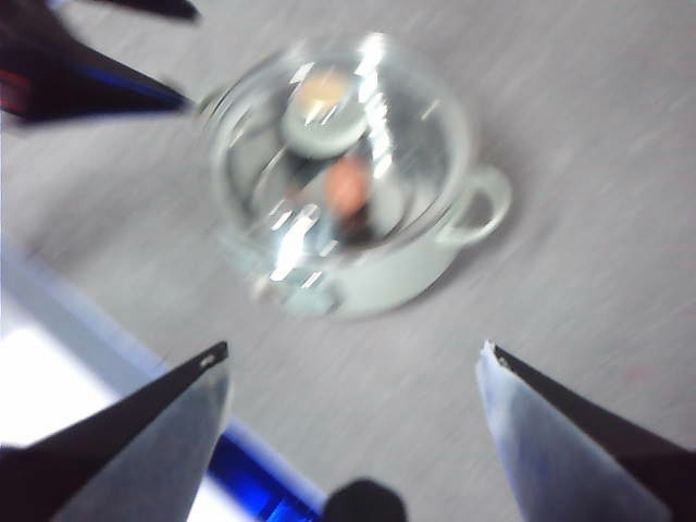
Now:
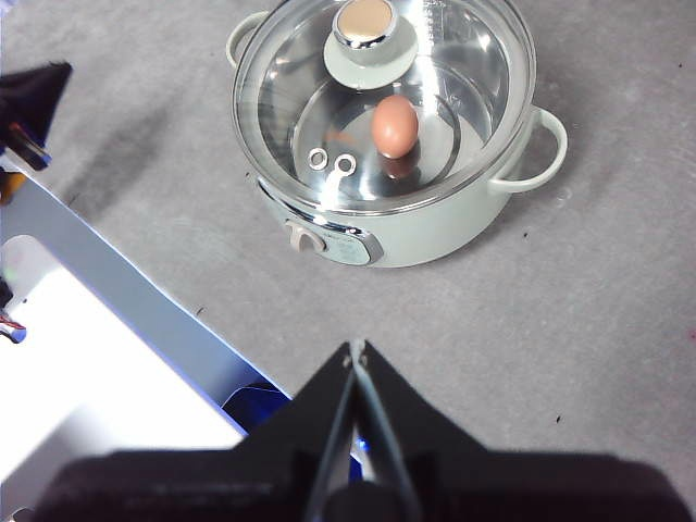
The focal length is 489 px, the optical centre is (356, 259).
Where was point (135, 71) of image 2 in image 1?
[100, 133]
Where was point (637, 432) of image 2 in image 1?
hidden
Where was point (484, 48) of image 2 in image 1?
[428, 120]
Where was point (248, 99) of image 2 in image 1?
[212, 160]
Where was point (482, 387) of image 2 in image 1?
[441, 433]
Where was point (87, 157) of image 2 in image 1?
[47, 215]
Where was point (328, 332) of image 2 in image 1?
[290, 383]
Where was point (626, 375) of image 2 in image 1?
hidden
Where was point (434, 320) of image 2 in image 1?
[393, 367]
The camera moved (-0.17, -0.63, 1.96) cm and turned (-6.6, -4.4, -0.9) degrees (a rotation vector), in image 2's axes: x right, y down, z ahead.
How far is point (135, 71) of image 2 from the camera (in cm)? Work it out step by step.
Match in image 1: (100, 133)
Lens distortion: small
Without the rotation = (100, 133) rotated by (6.6, 4.4, 0.9) degrees = (140, 73)
Disparity in x = 140 - 135 = 5 px, too small to triangulate
Depth: about 62.5 cm
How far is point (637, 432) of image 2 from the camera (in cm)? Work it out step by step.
Match in image 1: hidden, so can't triangulate
Depth: about 39.6 cm
